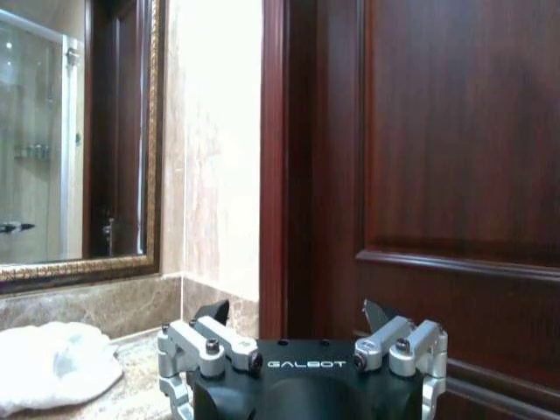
camera-to-towel located at (x=52, y=362) distance: 0.51 metres
lens-to-surface at (x=189, y=305) distance: 0.89 metres
3D dist the towel located at (x=52, y=362) to the surface at (x=331, y=309): 0.56 metres
the surface at (x=99, y=164) camera depth: 1.66 metres
nearer the camera, the surface at (x=498, y=46) or the surface at (x=395, y=147): The surface at (x=498, y=46)
nearest pick (the surface at (x=42, y=63), the surface at (x=331, y=309)): The surface at (x=331, y=309)
the surface at (x=367, y=212) → the surface at (x=42, y=63) length: 2.56 metres
